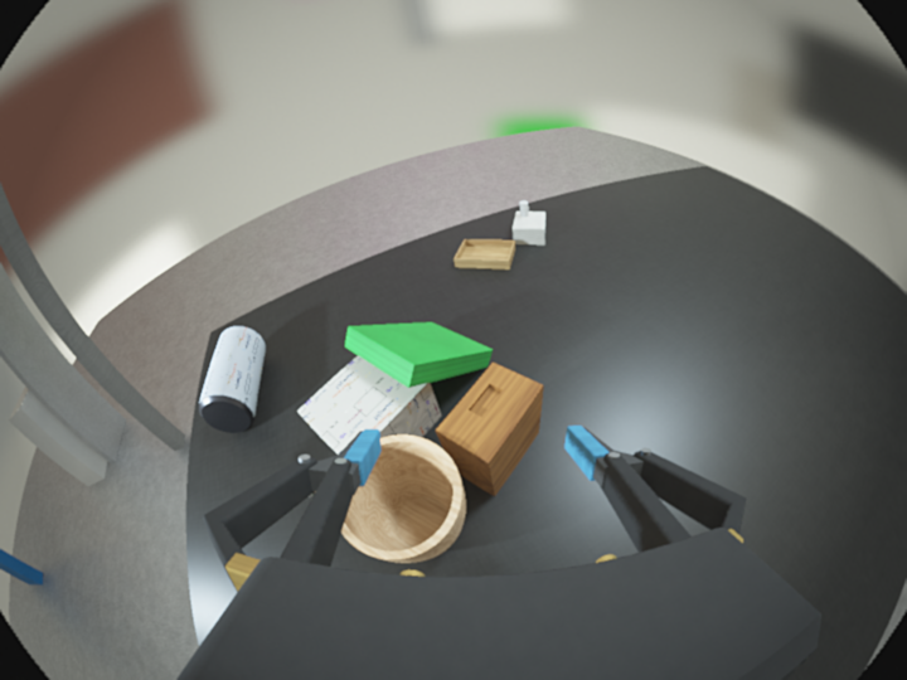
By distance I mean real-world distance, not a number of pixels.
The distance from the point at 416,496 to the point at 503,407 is 0.105m.
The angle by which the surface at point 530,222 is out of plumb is 88°.
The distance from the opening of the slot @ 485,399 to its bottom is 0.004m.
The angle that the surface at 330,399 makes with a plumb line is 90°.
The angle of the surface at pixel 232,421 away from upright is 0°.
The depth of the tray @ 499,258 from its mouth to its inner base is 0.012m.
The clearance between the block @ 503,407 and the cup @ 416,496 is 0.010m.
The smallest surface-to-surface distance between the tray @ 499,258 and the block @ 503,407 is 0.226m.
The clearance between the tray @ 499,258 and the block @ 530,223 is 0.014m.
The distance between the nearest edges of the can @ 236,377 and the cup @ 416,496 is 0.175m.
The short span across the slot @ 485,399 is 0.011m.
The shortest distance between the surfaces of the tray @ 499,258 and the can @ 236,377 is 0.284m.
